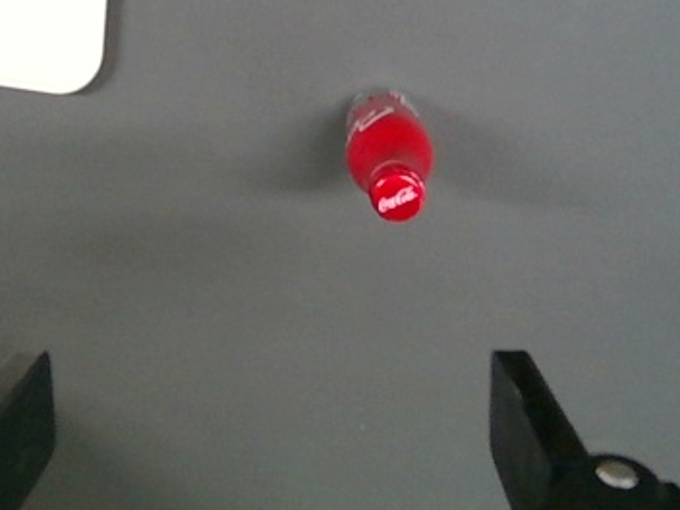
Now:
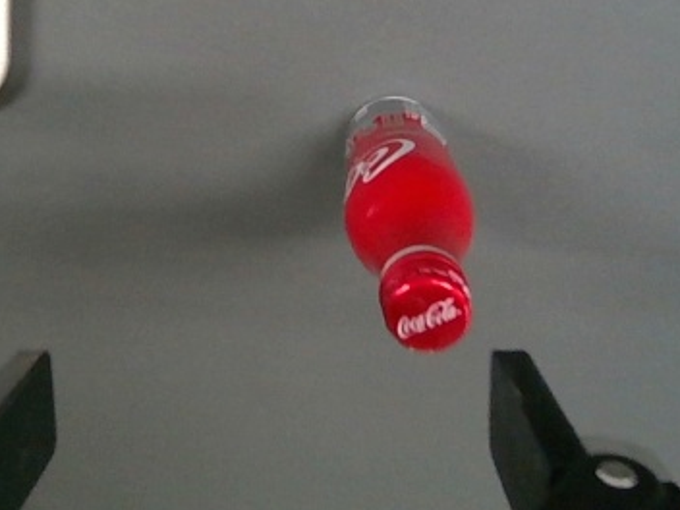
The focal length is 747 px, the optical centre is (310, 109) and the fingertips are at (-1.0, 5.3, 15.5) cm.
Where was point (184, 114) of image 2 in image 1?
[229, 97]
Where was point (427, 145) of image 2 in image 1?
[404, 112]
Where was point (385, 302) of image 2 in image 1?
[371, 193]
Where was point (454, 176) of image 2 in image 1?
[419, 127]
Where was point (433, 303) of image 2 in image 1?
[400, 189]
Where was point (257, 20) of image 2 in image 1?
[284, 29]
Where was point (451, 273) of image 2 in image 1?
[412, 173]
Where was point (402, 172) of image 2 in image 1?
[385, 123]
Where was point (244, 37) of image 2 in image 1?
[274, 41]
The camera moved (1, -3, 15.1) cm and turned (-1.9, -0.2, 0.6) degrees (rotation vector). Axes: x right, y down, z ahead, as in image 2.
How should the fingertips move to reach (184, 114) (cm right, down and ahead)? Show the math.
Match in image 1: (229, 97)
Lens distortion: small
Corrected for the turn = (229, 97) rotated by (1.9, 0.2, -0.6) degrees = (231, 73)
Shift in x = 231 - 184 = 47 px
Pixels from centre = 231 - 310 = -79 px
Depth = (focal length × move right - pixels from centre × move ahead) / shift = (747 × 1 - (-79) × 15.1) / 47 = (747 - (-1192.9)) / 47 = 1939.9 / 47 = 41.3 cm
Right of the camera = (x - centre x) × depth / focal length = (184 - 310) × 41.3 / 747 = -7.0 cm
Down from the camera = (y - centre y) × depth / focal length = (114 - 109) × 41.3 / 747 = 0.3 cm
Offset = (right, down, depth) - fingertips = (-7.0, 0.3, 41.3) - (-1.0, 5.3, 15.5) = (-6.0, -5.0, 25.8) cm
Between the fingers? no
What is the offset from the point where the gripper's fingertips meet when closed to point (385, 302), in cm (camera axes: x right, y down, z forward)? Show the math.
Match in image 1: (371, 193)
Lens distortion: small
Corrected for the turn = (371, 193) rotated by (1.9, 0.2, -0.6) degrees = (374, 167)
Shift in y = 167 - 302 = -135 px
Pixels from centre = 167 - 109 = 58 px
Depth = (focal length × move down - pixels from centre × move ahead) / shift = (747 × (-3) - 58 × 15.1) / (-135) = (-2241 - 875.8) / (-135) = -3116.8 / (-135) = 23.1 cm
Right of the camera = (x - centre x) × depth / focal length = (385 - 310) × 23.1 / 747 = 2.3 cm
Down from the camera = (y - centre y) × depth / focal length = (302 - 109) × 23.1 / 747 = 6.0 cm
Offset = (right, down, depth) - fingertips = (2.3, 6.0, 23.1) - (-1.0, 5.3, 15.5) = (3.3, 0.7, 7.6) cm
Between the fingers? no
